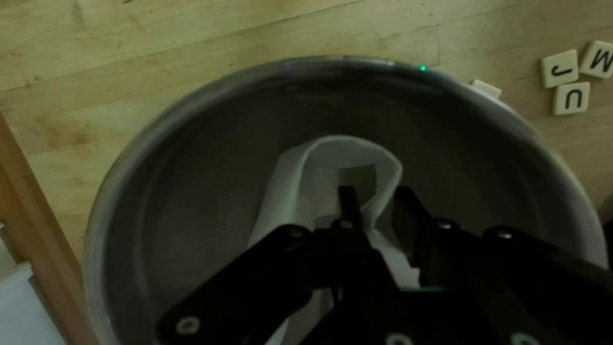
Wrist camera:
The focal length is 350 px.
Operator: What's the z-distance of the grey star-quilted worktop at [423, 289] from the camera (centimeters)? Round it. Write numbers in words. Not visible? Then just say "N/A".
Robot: N/A
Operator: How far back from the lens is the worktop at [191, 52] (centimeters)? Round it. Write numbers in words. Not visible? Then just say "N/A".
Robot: twenty-three centimetres
